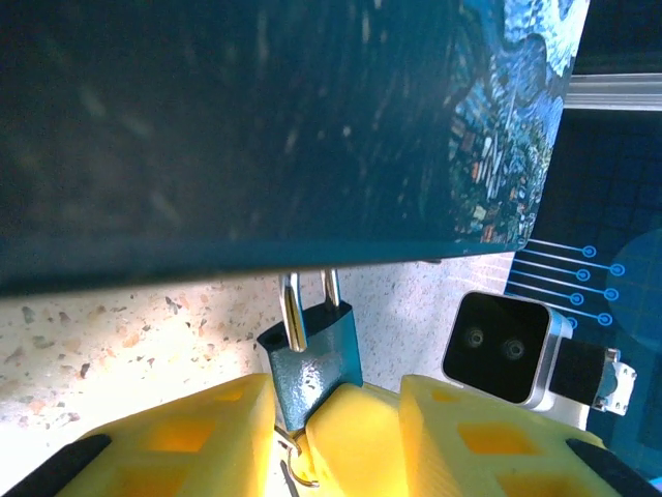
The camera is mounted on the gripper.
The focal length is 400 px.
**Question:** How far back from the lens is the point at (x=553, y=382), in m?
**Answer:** 0.153 m.

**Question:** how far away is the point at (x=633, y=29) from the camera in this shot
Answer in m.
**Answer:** 0.529 m.

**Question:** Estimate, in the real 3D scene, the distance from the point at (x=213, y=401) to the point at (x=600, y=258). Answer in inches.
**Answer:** 26.1 in.

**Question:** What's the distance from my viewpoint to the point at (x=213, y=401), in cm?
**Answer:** 7.6 cm.

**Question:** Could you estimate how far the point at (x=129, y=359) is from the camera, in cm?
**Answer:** 10.5 cm.

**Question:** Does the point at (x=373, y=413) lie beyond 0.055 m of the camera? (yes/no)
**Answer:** Yes.

